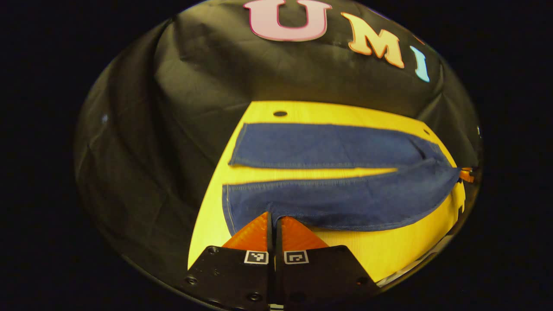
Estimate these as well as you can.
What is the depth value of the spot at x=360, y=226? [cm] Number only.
17.7
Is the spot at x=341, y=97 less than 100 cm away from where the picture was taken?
yes
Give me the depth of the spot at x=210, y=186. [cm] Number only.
26.4
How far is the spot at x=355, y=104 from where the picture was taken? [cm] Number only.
48.0
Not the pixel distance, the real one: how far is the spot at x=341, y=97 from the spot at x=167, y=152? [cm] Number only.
74.3
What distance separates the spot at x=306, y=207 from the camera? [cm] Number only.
21.8
